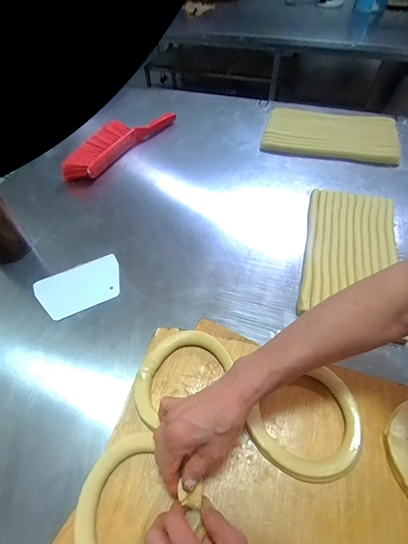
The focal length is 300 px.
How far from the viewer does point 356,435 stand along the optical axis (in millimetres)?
366

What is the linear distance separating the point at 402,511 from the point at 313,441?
0.11 m

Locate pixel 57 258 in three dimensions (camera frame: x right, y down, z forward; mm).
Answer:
(-317, -29, 640)

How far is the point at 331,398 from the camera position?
1.329 ft

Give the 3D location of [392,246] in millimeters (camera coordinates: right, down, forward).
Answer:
(368, -50, 578)

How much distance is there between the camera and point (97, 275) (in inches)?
21.84

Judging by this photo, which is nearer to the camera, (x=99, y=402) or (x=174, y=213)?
(x=99, y=402)

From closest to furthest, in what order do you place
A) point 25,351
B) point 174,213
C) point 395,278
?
point 395,278 → point 25,351 → point 174,213

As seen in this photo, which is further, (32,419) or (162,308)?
(162,308)

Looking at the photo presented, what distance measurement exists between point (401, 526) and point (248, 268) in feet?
1.30

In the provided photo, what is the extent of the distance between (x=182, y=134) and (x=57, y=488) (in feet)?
2.81

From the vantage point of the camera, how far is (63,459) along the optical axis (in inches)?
14.97

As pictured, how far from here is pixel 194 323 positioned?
19.47 inches

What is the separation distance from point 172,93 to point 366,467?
117.1cm

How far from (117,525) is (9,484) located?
14.9 centimetres

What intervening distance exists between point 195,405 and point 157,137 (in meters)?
0.82

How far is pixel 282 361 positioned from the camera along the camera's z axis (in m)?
0.30

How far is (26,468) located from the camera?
1.223ft

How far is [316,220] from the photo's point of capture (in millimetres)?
614

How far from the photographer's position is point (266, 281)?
546mm

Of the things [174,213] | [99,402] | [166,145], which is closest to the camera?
[99,402]

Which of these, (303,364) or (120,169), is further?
(120,169)

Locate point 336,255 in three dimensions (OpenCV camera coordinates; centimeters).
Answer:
(25.0, -3.2, 55.7)
